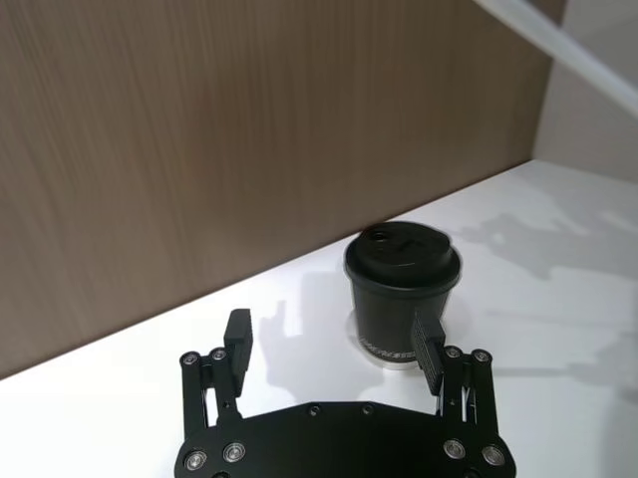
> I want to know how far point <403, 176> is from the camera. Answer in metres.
around 0.552 m
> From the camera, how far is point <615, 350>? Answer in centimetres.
around 33.8 cm
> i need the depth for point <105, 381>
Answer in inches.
around 13.1 in
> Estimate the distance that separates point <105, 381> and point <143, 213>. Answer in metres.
around 0.149 m
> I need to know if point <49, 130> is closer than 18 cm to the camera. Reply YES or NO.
NO
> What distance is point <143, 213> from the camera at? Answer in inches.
around 13.8 in
